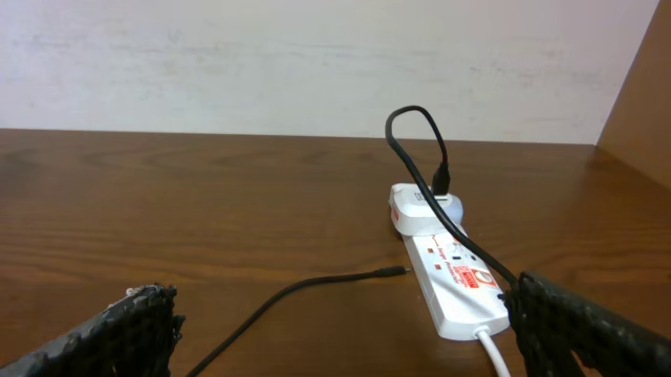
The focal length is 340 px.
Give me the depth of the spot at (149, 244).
about 13.9 inches

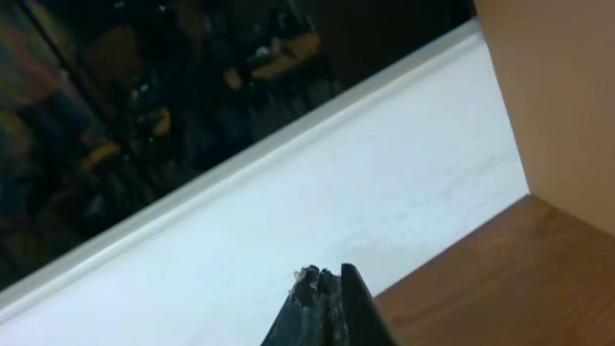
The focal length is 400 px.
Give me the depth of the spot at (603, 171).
about 23.1 inches

